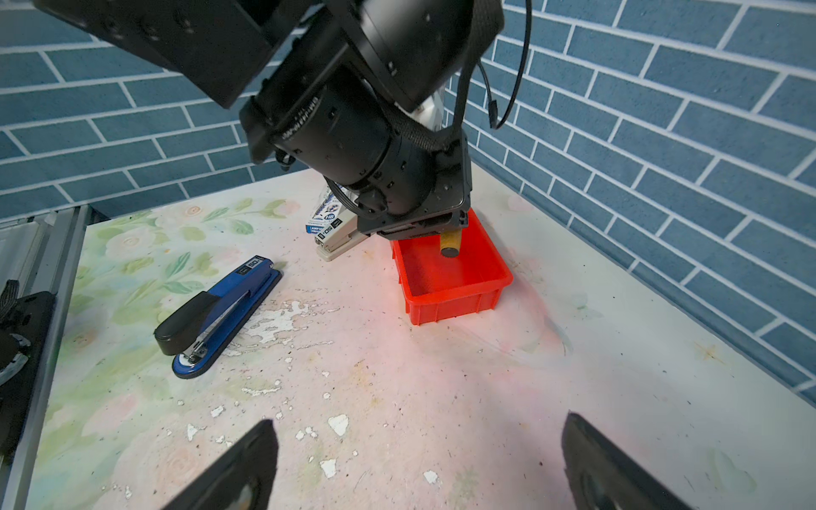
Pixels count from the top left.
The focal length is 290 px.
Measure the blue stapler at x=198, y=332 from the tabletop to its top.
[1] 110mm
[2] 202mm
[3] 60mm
3
